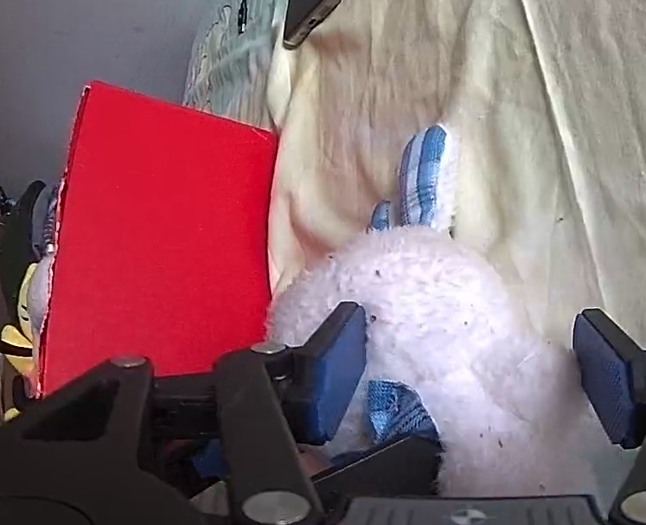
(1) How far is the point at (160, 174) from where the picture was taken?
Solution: ~37.0 centimeters
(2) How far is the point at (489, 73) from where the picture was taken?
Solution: ~22.4 centimeters
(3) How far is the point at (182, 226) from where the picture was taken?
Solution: ~36.5 centimeters
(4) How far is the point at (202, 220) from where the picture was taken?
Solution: ~37.3 centimeters
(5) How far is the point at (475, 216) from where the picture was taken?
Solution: ~22.0 centimeters
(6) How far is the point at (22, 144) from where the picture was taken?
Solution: ~105.6 centimeters
